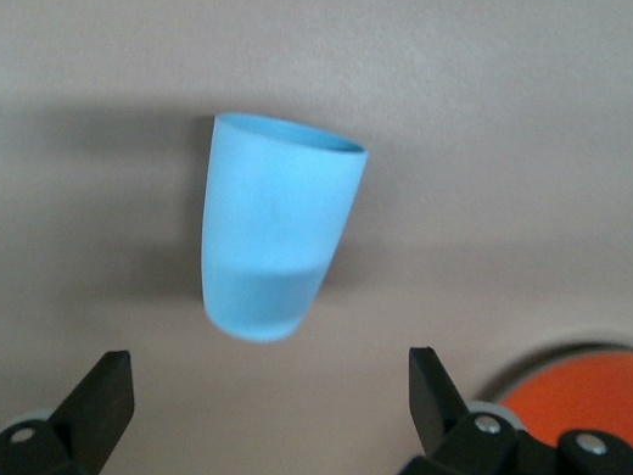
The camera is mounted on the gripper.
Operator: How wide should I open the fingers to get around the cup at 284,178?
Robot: 68 mm
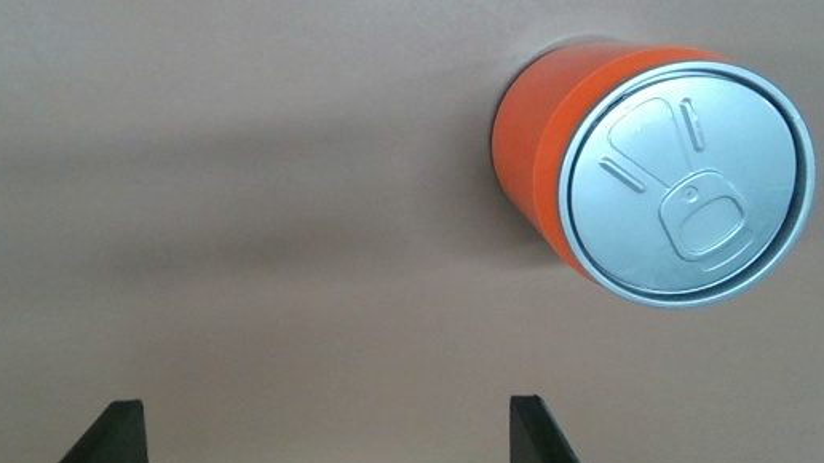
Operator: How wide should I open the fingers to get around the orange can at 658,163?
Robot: 162 mm
